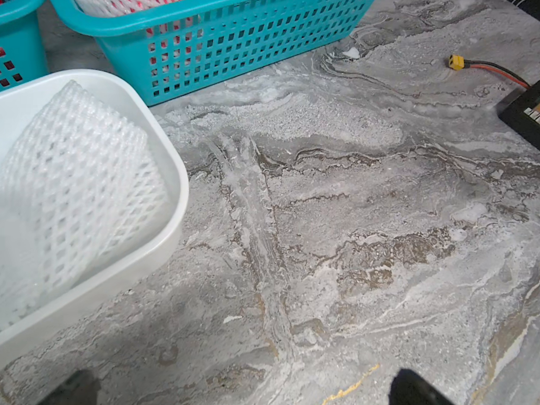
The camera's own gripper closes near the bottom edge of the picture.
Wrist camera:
Which way should you move, and how far in each direction, so you point directly at the white tub at (177, 185)? (in mm) A rough figure will do. Leave out the unit. Positive means right and down.
Answer:
[-47, -12]
How much approach distance remains between the fingertips and the white tub at (177, 185)? (in mm) A rough figure will do. Leave out the unit.
Answer:
131
